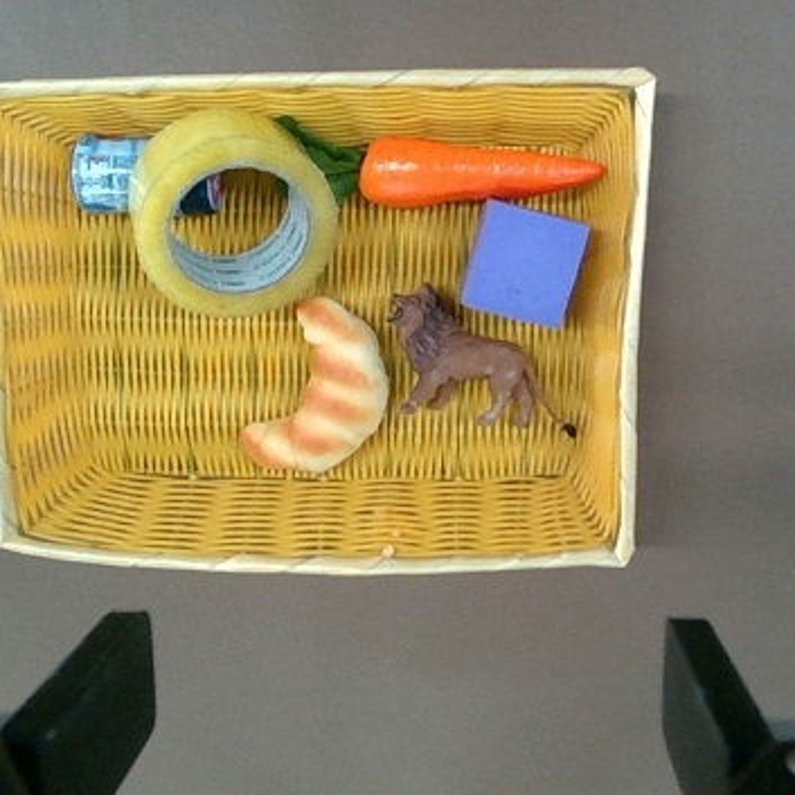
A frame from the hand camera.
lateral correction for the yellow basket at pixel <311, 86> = left
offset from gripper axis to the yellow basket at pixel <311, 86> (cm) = left: 7.7, then up: 15.2
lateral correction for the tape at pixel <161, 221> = left
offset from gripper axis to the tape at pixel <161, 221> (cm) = left: 15.4, then up: 7.7
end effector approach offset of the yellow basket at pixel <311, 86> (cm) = 34.4
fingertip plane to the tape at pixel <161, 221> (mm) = 314
